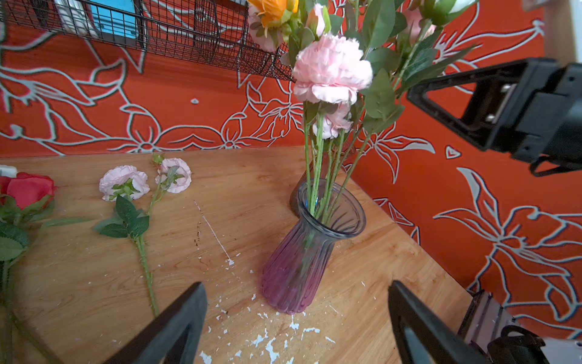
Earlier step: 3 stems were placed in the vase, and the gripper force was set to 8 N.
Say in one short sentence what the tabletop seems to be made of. It seems to be made of wood or a wood-look laminate.
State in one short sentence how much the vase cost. I can't tell the vase's price from the photo.
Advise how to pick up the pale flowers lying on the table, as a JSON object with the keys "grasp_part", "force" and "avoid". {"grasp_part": "stem", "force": "gentle", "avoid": "squeezing the petals"}
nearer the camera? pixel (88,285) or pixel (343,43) The closer one is pixel (343,43).
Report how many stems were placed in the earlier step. 3 stems
